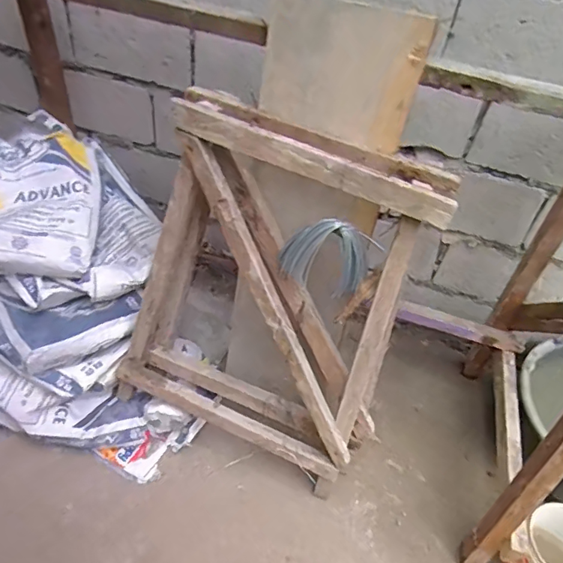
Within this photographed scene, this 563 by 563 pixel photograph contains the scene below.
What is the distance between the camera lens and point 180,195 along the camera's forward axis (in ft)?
3.524

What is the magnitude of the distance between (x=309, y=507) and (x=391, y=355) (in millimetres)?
703

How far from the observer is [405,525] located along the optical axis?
52.22 inches

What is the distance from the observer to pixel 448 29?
1197mm

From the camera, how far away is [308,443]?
52.51 inches

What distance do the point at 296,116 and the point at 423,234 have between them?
0.725 m

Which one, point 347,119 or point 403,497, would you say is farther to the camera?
point 403,497

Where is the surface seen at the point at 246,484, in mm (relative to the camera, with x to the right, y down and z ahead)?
(-98, 566, 1337)

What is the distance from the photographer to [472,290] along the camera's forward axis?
1.700 m

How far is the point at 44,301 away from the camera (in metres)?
1.307

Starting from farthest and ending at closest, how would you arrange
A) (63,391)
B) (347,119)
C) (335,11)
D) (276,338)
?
(63,391) → (276,338) → (347,119) → (335,11)

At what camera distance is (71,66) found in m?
1.485

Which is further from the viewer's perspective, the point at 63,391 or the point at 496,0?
the point at 63,391

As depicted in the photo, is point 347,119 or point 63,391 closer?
point 347,119

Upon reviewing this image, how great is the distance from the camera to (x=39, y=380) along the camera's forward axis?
1.285 m

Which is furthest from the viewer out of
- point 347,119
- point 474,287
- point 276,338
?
point 474,287

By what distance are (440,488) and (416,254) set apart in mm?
742

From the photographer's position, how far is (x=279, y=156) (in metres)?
0.950

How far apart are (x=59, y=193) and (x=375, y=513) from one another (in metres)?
1.275

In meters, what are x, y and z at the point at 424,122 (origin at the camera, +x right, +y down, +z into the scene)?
(0.397, -0.440, 1.333)

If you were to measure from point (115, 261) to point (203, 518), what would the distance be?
2.478 ft

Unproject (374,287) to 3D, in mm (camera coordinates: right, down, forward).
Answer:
(209, 13, 1080)

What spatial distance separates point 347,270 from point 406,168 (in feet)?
0.797
